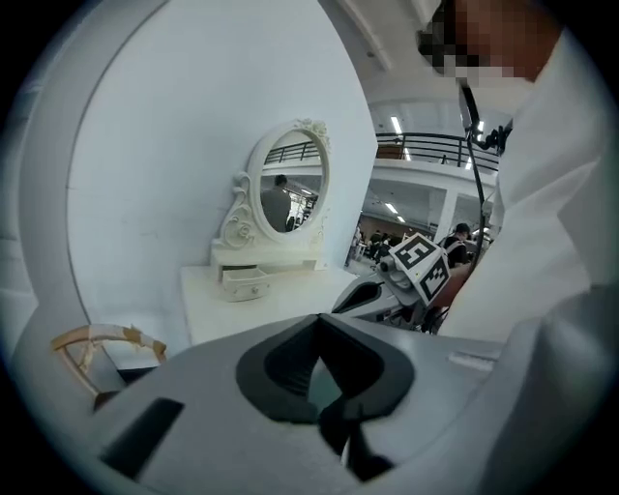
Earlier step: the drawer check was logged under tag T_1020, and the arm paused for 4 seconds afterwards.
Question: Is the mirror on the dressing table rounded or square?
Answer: The mirror is rounded, with an oval shape.

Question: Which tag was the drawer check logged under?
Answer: The drawer check was logged under tag T_1020.

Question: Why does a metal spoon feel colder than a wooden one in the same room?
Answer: Metal conducts heat away from your hand faster than wood does.

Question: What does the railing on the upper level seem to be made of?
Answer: It seems to be made of dark metal.

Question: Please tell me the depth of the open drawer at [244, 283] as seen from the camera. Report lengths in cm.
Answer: I'd say 46.5 cm.

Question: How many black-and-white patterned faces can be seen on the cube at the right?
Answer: Two faces

